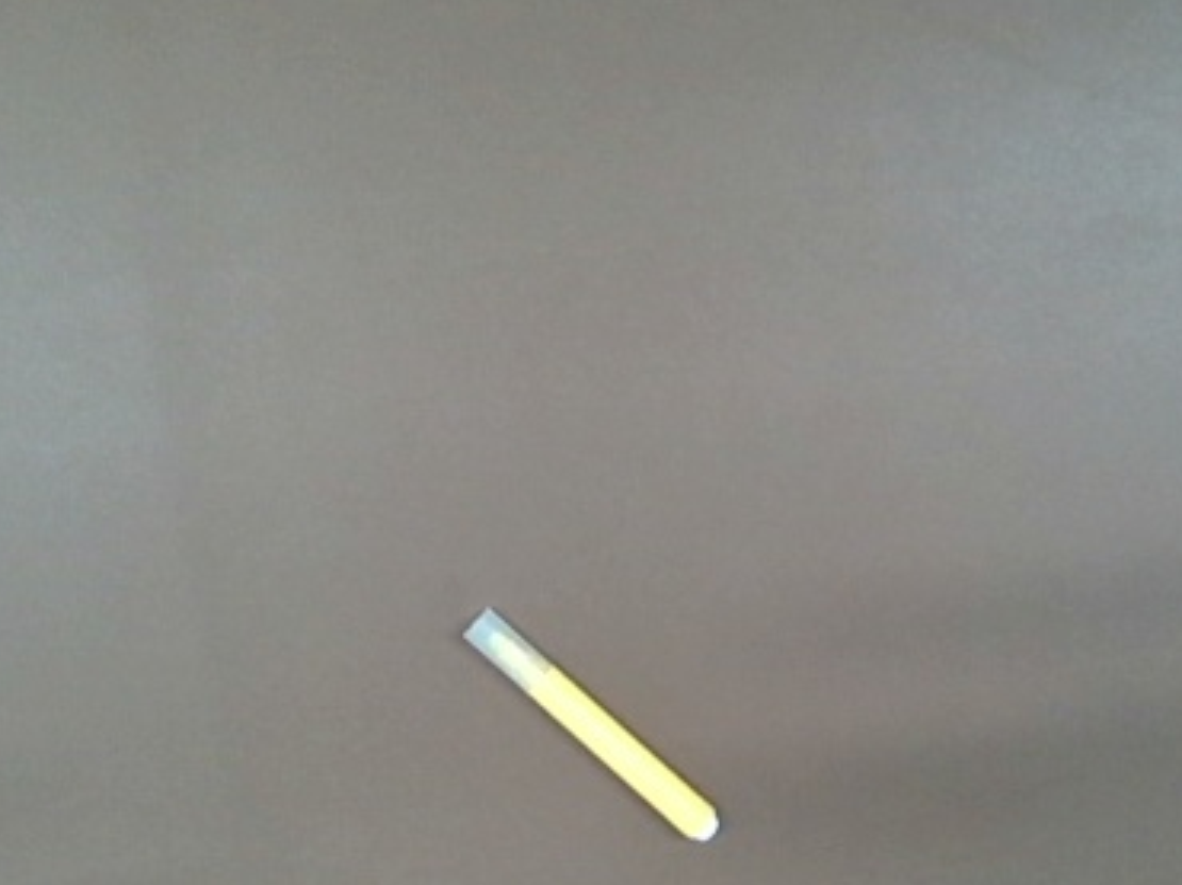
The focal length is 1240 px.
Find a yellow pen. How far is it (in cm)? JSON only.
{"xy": [595, 733], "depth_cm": 50.6}
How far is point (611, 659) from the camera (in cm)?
51.3
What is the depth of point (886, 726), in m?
0.53
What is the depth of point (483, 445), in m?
0.50
